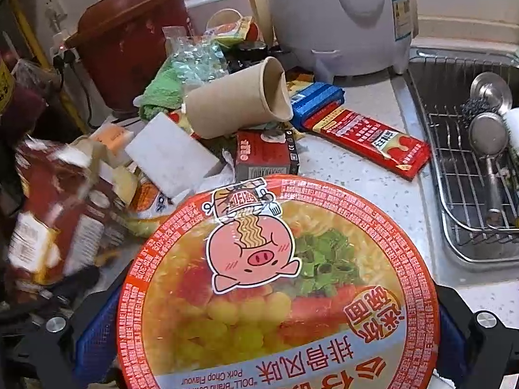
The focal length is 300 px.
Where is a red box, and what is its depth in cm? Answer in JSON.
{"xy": [266, 155], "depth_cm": 24.2}
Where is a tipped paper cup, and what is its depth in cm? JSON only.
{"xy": [235, 105], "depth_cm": 24.5}
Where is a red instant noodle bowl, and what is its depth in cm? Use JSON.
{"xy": [276, 319], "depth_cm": 7.5}
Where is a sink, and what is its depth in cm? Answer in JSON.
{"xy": [511, 155], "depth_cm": 32.6}
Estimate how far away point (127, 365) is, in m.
0.067
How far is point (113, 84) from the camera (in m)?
0.432
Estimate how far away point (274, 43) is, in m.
0.433
